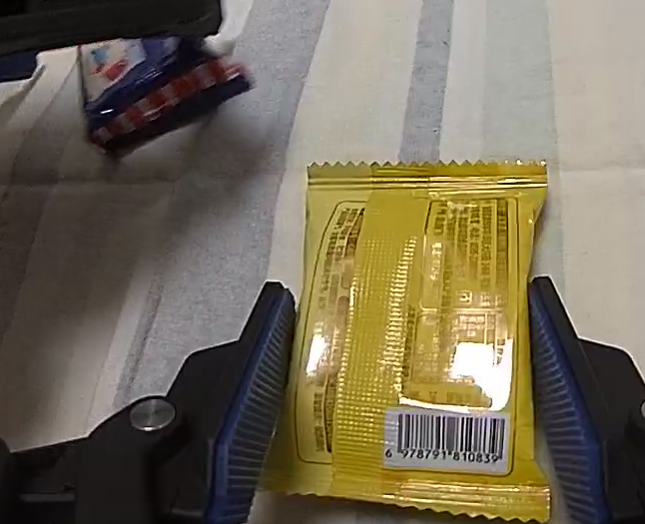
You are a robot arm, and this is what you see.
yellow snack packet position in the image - x=425, y=261
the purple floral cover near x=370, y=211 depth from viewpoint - can't see any purple floral cover
